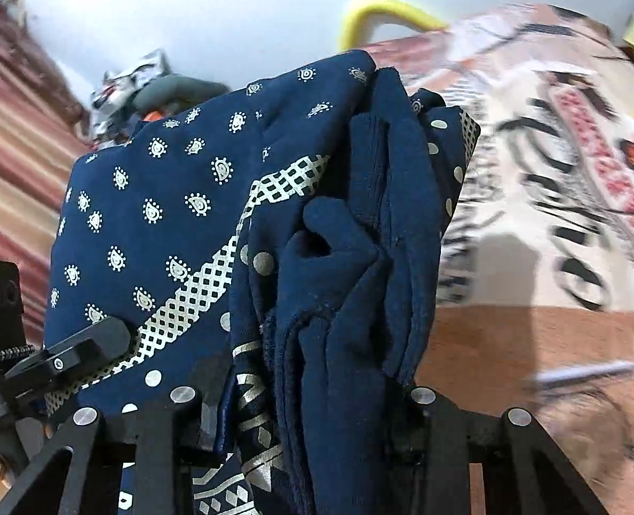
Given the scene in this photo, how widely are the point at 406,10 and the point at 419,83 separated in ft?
2.701

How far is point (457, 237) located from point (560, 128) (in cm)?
20.4

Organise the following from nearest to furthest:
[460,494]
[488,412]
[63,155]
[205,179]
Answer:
[460,494]
[205,179]
[488,412]
[63,155]

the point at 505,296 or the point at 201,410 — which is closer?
the point at 201,410

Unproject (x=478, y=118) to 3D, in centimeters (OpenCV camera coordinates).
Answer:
(21.7, -18.3, 37.2)

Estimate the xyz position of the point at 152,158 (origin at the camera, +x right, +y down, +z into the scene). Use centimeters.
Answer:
(-8.2, -5.0, 14.5)

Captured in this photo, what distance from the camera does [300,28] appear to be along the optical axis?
1.156m

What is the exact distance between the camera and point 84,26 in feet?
3.835

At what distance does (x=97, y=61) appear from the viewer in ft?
4.632

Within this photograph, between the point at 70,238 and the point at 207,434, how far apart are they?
149 millimetres

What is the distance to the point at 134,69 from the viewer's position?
1333 mm

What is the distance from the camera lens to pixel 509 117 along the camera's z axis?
1.092 ft

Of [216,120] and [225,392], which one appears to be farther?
[216,120]

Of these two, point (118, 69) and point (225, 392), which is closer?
point (225, 392)

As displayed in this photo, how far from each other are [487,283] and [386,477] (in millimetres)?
239

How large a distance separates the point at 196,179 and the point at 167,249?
35mm

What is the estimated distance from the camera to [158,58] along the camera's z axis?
136.3 cm

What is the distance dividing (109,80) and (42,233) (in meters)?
0.923

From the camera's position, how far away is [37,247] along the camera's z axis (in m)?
1.318

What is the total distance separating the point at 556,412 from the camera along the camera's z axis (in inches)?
7.10

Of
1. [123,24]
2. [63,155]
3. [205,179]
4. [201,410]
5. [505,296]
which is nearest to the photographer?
[201,410]

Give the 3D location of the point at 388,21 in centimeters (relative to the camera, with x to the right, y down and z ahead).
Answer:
(29.1, -91.1, 101.5)

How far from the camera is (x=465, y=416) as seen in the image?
2.61 inches
